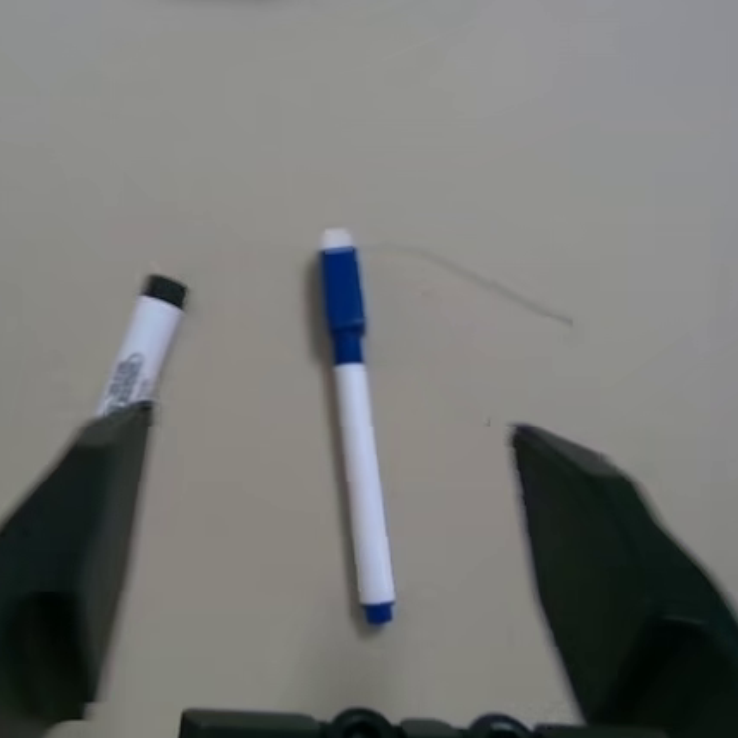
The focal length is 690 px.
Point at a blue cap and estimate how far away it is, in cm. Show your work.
Location: (341, 274)
Opposite edges: (336, 232), (349, 362)
Apparent span = sqrt((349 - 336)^2 + (362 - 232)^2) = 131 px
True span: about 4.1 cm
Distance = focal length * true span / apparent span = 690 * 4.1 / 131 = 21.6 cm
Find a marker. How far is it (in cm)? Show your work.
Location: (344, 308)
Opposite edges: (335, 228), (379, 623)
Apparent span = sqrt((379 - 335)^2 + (623 - 228)^2) = 397 px
True span: about 11.7 cm
Distance = focal length * true span / apparent span = 690 * 11.7 / 397 = 20.3 cm
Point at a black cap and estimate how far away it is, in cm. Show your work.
Location: (160, 288)
Opposite edges: (144, 282), (185, 297)
Apparent span = sqrt((185 - 144)^2 + (297 - 282)^2) = 44 px
True span: about 1.3 cm
Distance = focal length * true span / apparent span = 690 * 1.3 / 44 = 20.4 cm
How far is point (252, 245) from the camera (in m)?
0.214
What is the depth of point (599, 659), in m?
0.091
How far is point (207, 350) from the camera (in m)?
0.212
